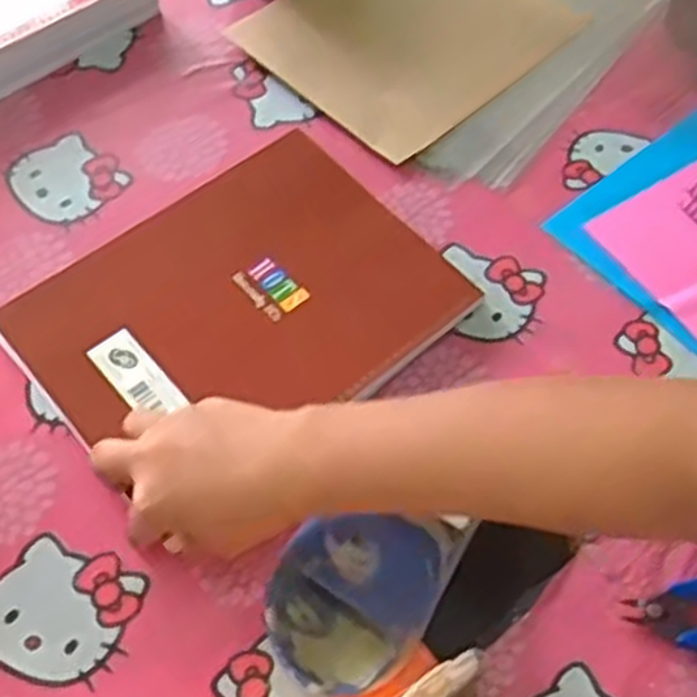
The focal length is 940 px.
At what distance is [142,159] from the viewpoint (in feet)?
2.320

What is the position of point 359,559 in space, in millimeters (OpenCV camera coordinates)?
(6, 108, 492)

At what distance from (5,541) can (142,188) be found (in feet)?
0.875

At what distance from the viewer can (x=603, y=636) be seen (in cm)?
51.5

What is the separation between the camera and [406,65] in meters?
0.732

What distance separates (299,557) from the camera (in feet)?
1.643

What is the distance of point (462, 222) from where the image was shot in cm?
66.7

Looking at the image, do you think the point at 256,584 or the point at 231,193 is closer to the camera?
the point at 256,584

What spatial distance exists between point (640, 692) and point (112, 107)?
55.6 cm

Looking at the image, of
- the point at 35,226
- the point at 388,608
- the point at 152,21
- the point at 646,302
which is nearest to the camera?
the point at 388,608

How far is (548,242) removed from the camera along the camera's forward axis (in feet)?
2.140

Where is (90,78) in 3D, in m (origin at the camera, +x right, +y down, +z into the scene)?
(-0.204, -0.215, 0.755)

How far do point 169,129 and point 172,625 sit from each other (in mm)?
374

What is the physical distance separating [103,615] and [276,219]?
269mm

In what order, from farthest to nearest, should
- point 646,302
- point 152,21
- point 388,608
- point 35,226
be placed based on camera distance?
point 152,21 → point 35,226 → point 646,302 → point 388,608

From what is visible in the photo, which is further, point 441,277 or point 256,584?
point 441,277

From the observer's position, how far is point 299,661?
50.6cm

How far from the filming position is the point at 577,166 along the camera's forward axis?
2.292 ft

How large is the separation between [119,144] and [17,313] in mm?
168

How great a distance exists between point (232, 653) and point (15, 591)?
0.128 meters

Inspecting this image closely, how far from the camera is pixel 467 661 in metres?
0.408

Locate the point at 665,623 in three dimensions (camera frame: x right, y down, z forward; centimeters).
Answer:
(17.4, 15.1, 51.3)
